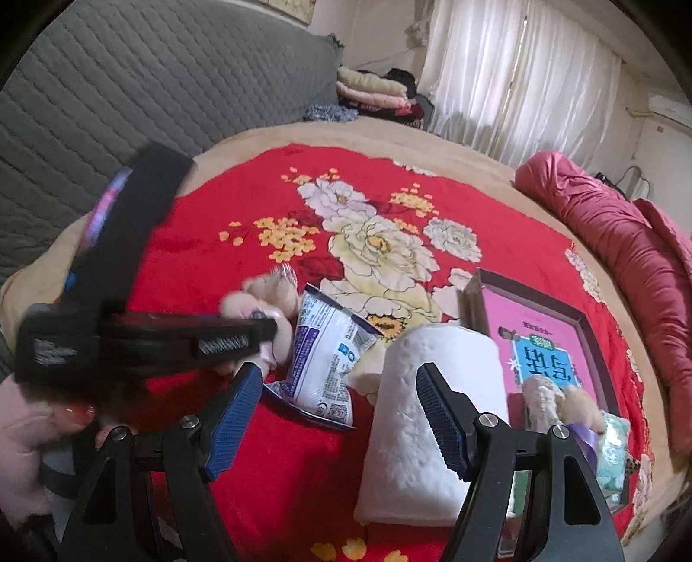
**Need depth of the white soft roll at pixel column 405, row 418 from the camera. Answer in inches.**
5.0

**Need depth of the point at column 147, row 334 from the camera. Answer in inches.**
2.9

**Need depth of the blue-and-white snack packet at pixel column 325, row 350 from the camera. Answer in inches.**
7.3

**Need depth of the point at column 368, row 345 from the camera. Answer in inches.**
8.4

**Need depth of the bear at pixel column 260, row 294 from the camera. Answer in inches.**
8.5

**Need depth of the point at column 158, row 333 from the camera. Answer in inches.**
3.0

